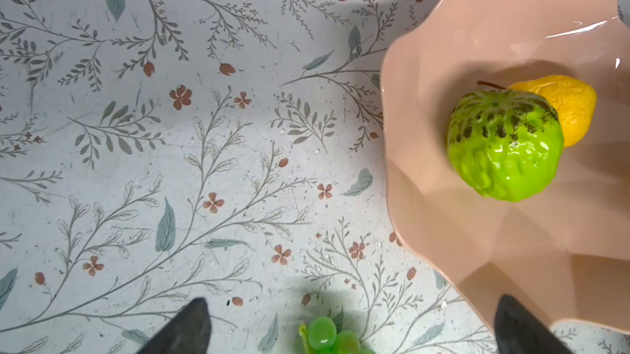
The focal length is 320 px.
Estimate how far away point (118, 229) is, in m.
0.230
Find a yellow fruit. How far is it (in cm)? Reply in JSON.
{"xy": [569, 95], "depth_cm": 23.2}
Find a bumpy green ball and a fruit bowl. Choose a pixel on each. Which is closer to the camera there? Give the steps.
Bumpy green ball: at (505, 140), depth ≈ 20.0 cm
Fruit bowl: at (560, 249), depth ≈ 25.2 cm
Comparison: 20.0 < 25.2
Closer: bumpy green ball
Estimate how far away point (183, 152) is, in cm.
24.3
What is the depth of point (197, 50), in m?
0.254
